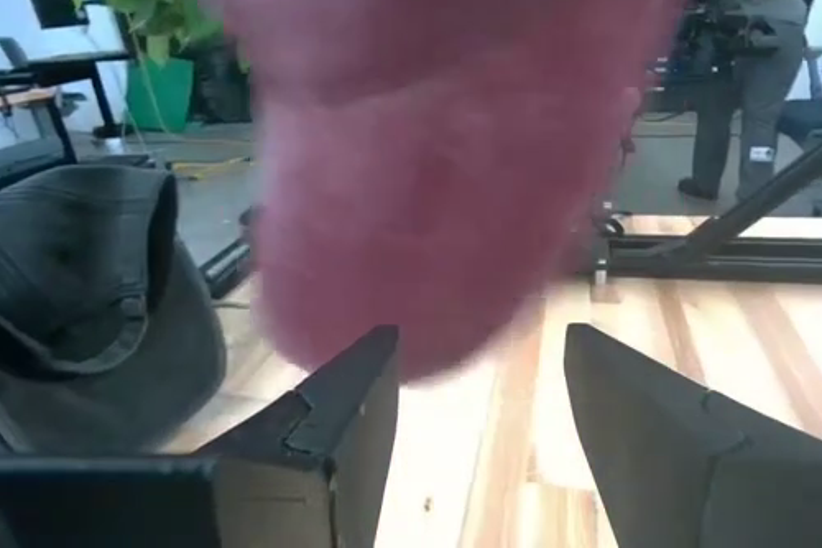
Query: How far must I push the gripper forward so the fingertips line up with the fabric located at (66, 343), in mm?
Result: 214 mm
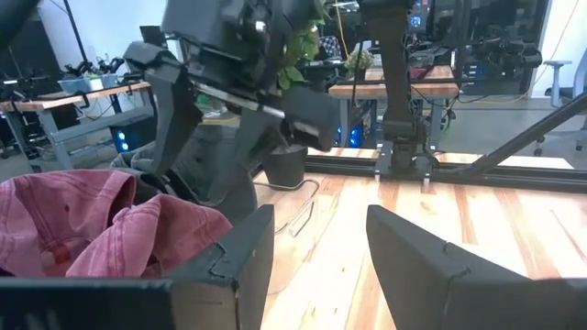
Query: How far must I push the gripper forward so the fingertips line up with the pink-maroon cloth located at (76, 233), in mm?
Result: 219 mm
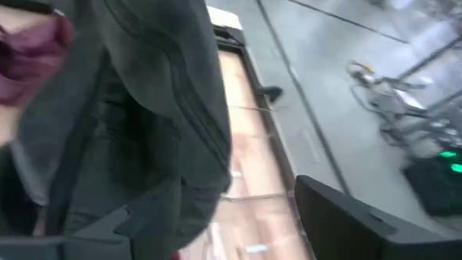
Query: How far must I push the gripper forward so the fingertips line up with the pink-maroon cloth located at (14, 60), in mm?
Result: 276 mm
